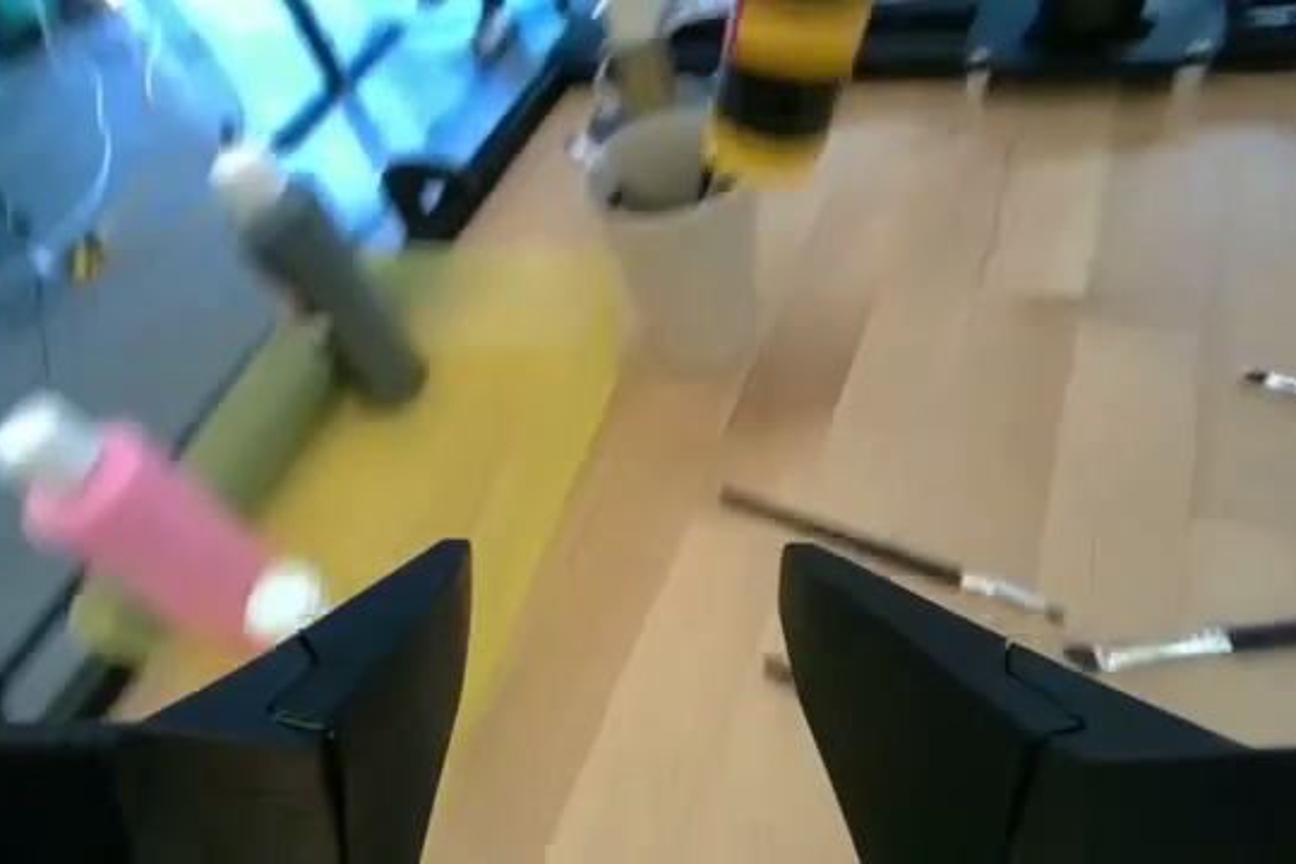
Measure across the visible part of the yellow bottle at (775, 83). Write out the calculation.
Physical size ≈ 3.0 cm
Opposite edges: (721, 73), (836, 96)
Size in pixels = √((836 − 721)² + (96 − 73)²) = 117 px
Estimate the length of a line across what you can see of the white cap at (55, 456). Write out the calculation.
Physical size ≈ 3.4 cm
Opposite edges: (3, 420), (85, 478)
Size in pixels = √((85 − 3)² + (478 − 420)²) = 100 px
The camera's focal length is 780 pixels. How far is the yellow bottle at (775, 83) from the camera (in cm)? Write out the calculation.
Depth = focal length × physical size ÷ size in pixels = 780 × 3.0 ÷ 117 = 20.0 cm
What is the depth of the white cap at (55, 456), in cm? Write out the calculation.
Depth = focal length × physical size ÷ size in pixels = 780 × 3.4 ÷ 100 = 26.5 cm
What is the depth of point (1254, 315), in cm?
34.2
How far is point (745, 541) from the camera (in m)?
0.348
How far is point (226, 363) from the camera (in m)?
2.034
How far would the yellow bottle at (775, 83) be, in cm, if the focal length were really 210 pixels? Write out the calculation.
Depth = focal length × physical size ÷ size in pixels = 210 × 3.0 ÷ 117 = 5.4 cm
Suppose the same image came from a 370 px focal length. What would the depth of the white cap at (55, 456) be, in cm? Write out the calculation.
Depth = focal length × physical size ÷ size in pixels = 370 × 3.4 ÷ 100 = 12.6 cm
